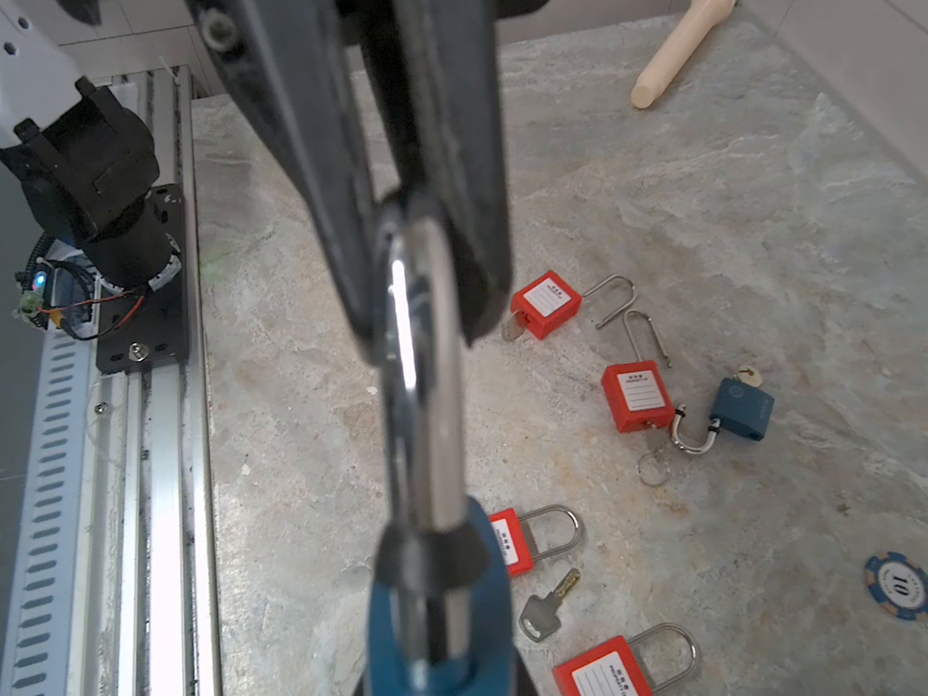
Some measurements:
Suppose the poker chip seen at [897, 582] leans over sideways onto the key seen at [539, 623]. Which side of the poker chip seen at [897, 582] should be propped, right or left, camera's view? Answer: Left.
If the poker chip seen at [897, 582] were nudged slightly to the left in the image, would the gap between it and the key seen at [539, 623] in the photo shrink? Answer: Yes.
